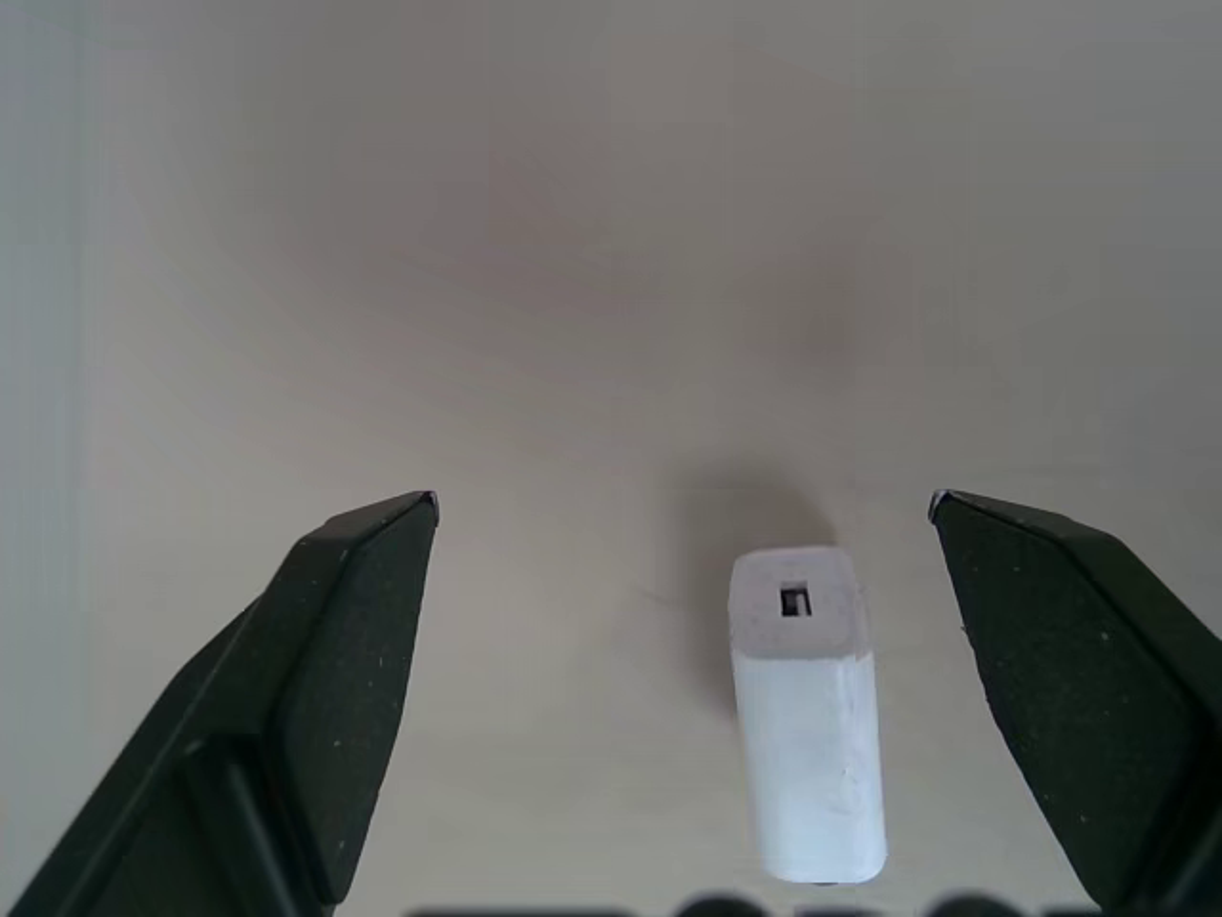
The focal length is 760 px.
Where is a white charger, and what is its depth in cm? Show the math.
Location: (799, 635)
Endpoints: (791, 549), (826, 882)
Size in pixels = √((826 − 791)² + (882 − 549)²) = 335 px
True size ≈ 5.9 cm
Distance = focal length × true size ÷ size in pixels = 760 × 5.9 ÷ 335 = 13.4 cm
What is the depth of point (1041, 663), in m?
0.079
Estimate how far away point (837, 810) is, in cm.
12.7
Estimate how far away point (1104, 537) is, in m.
0.077
